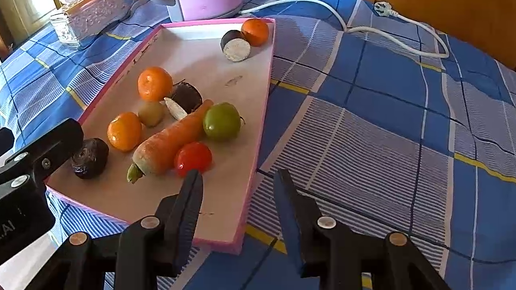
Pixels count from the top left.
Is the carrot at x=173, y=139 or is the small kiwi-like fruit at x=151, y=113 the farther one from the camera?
The small kiwi-like fruit

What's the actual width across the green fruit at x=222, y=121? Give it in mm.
Roughly 33 millimeters

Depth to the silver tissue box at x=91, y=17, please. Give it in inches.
Roughly 17.3 inches

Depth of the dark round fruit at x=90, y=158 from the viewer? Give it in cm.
Roughly 19.2 centimeters

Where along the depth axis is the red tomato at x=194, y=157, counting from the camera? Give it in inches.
Roughly 7.3 inches

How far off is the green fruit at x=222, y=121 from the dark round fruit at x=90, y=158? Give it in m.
Roughly 0.126 meters

